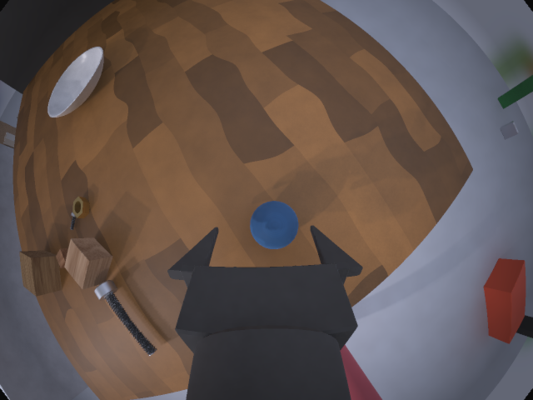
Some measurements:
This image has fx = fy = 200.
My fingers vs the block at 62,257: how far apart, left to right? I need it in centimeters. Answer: 28.6 cm left.
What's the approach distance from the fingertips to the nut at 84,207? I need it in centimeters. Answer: 3.2 cm.
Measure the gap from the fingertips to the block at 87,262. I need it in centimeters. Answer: 19.8 cm.
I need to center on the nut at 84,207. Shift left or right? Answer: Left.
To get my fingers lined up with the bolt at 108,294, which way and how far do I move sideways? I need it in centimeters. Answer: 18.6 cm left.
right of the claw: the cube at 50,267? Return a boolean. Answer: False
